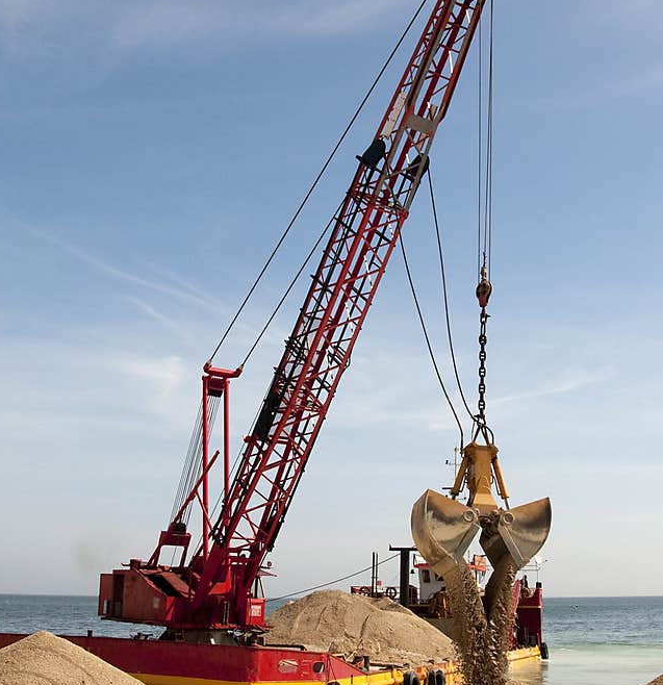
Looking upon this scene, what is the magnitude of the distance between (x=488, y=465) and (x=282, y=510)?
35.2 feet

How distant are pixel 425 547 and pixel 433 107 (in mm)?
14448

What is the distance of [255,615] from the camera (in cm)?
2420

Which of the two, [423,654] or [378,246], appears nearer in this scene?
[378,246]

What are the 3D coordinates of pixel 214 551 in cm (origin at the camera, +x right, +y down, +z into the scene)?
(-319, 571, 2448)

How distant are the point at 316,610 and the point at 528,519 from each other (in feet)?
66.3

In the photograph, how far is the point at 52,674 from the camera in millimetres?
16696

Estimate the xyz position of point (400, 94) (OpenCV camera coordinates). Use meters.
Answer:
(1.87, -6.76, 24.92)

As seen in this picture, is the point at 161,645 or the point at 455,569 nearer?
the point at 455,569

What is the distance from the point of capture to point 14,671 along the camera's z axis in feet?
54.6

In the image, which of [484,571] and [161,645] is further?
[484,571]

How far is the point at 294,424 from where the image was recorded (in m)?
25.1

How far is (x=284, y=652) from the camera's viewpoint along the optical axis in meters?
21.4

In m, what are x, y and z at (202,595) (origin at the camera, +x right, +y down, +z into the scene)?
(-3.49, 6.86, 24.17)

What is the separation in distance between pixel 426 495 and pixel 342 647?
724 inches

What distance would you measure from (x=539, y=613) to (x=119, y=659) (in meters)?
33.0

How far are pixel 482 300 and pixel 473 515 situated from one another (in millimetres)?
5783

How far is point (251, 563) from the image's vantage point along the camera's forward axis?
81.0 ft

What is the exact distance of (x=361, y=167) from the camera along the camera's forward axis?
999 inches

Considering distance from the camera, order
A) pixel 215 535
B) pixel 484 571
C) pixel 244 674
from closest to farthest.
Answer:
pixel 244 674
pixel 215 535
pixel 484 571

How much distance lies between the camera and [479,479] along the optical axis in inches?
600

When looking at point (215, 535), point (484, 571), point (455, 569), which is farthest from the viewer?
point (484, 571)

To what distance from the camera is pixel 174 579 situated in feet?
82.2
